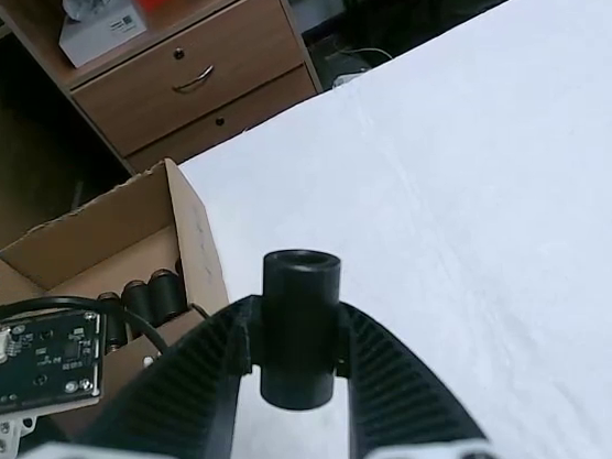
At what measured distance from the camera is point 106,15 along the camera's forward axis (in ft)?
2.955

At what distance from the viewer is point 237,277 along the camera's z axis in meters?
0.309

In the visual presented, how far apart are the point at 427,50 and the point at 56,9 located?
2.888 feet

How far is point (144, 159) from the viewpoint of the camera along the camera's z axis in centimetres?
100.5

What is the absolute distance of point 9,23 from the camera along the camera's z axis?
809mm

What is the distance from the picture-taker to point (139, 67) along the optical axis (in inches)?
35.34

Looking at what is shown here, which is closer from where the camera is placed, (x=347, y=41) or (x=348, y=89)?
(x=348, y=89)

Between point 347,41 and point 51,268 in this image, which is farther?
point 347,41

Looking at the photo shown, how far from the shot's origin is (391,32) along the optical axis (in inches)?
54.77

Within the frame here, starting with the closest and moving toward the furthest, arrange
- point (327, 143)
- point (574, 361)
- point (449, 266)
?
1. point (574, 361)
2. point (449, 266)
3. point (327, 143)

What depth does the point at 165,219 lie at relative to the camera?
36.0 centimetres

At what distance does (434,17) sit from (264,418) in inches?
42.63

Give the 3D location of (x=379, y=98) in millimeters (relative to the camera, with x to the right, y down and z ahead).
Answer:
(54, -96, 367)

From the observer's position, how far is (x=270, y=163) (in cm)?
36.8

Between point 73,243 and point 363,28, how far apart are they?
130.0 centimetres

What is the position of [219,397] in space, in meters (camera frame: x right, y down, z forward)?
(-0.017, 0.032, 0.096)

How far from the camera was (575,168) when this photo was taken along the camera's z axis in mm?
264

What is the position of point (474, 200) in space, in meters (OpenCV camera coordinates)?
(0.093, -0.016, 0.276)

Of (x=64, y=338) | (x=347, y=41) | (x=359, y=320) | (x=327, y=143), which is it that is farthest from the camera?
(x=347, y=41)

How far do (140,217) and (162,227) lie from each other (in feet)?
0.057

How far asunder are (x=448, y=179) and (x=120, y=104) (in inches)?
30.95

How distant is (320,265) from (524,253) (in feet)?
0.507

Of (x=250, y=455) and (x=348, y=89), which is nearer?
(x=250, y=455)
